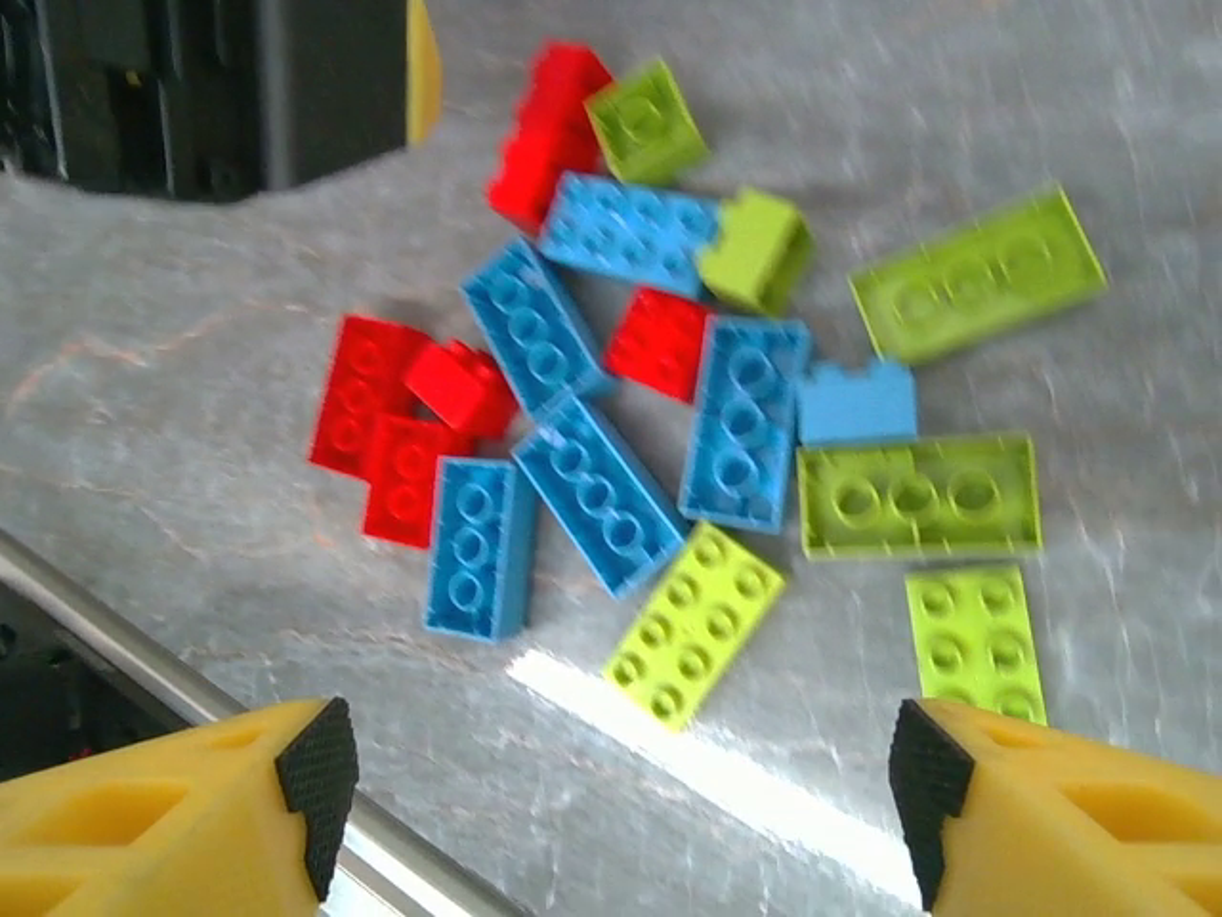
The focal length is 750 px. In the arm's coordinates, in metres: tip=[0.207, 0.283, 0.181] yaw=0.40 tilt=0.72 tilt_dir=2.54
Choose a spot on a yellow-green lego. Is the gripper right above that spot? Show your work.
Yellow-green lego: at (718, 591)
Going straight down, the gripper lands at: (836, 623)
Gap right in the picture: about -0.033 m
Gap up in the picture: about 0.011 m
Picture right, in the arm's axes = (cos(yaw), sin(yaw)) = (cos(0.40), sin(0.40)) = (0.921, 0.389)
Picture up, in the arm's axes = (-sin(yaw), cos(yaw)) = (-0.389, 0.921)
Move = gap right * picture right + gap up * picture up = -0.033 * (0.921, 0.389) + 0.011 * (-0.389, 0.921) = (-0.035, -0.003) m
New position = tip + move = (0.207, 0.283) + (-0.035, -0.003) = (0.172, 0.280) m
Distance to move = sqrt((-0.035)^2 + (-0.003)^2) = 0.035 m
Lined up (within 0.02 m)? 0.035 >= 0.02, so no
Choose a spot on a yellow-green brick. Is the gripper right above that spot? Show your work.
Yellow-green brick: at (646, 132)
Going straight down, the gripper lands at: (836, 623)
Gap right in the picture: about -0.054 m
Gap up in the picture: about 0.168 m
Picture right, in the arm's axes = (cos(yaw), sin(yaw)) = (cos(0.40), sin(0.40)) = (0.921, 0.389)
Picture up, in the arm's axes = (-sin(yaw), cos(yaw)) = (-0.389, 0.921)
Move = gap right * picture right + gap up * picture up = -0.054 * (0.921, 0.389) + 0.168 * (-0.389, 0.921) = (-0.115, 0.134) m
New position = tip + move = (0.207, 0.283) + (-0.115, 0.134) = (0.092, 0.417) m
Distance to move = sqrt((-0.115)^2 + 0.134^2) = 0.177 m
Lined up (within 0.02 m)? 0.177 >= 0.02, so no
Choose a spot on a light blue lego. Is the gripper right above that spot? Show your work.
Light blue lego: at (617, 514)
Going straight down, the gripper lands at: (836, 623)
Gap right in the picture: about -0.066 m
Gap up in the picture: about 0.036 m
Picture right, in the arm's axes = (cos(yaw), sin(yaw)) = (cos(0.40), sin(0.40)) = (0.921, 0.389)
Picture up, in the arm's axes = (-sin(yaw), cos(yaw)) = (-0.389, 0.921)
Move = gap right * picture right + gap up * picture up = -0.066 * (0.921, 0.389) + 0.036 * (-0.389, 0.921) = (-0.075, 0.007) m
New position = tip + move = (0.207, 0.283) + (-0.075, 0.007) = (0.132, 0.290) m
Distance to move = sqrt((-0.075)^2 + 0.007^2) = 0.075 m
Lined up (within 0.02 m)? 0.075 >= 0.02, so no
